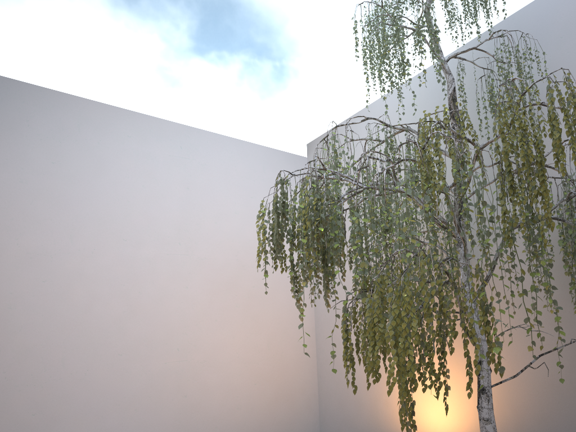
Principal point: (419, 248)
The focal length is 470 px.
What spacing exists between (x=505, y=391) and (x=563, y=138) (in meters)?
1.76

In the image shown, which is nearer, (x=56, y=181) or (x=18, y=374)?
(x=18, y=374)

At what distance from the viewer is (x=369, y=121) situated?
454 cm

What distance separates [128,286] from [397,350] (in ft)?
9.34

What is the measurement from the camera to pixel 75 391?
325cm

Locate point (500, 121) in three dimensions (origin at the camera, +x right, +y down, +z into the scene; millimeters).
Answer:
(336, -552, 2067)

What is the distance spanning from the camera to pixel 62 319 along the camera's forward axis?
10.8ft

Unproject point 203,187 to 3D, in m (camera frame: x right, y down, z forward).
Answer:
(-1.96, -0.54, 4.25)

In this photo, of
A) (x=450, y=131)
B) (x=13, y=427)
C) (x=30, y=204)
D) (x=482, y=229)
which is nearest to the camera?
(x=482, y=229)

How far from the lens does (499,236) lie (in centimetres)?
196

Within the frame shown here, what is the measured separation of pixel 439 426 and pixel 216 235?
257 cm

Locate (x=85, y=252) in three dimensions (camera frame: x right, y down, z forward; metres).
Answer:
(-2.47, 0.03, 3.47)

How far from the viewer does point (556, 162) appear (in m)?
1.94

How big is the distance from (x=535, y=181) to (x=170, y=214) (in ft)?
10.7

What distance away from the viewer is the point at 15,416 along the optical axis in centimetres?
300

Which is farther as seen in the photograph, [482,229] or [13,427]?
[13,427]

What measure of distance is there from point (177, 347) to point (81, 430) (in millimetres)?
802

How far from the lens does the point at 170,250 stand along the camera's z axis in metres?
3.92

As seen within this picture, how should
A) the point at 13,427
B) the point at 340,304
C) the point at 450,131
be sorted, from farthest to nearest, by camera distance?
the point at 340,304 → the point at 13,427 → the point at 450,131

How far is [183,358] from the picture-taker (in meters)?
3.82

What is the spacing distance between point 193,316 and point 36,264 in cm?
113

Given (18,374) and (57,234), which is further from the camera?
(57,234)

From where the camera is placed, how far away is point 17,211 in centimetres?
323
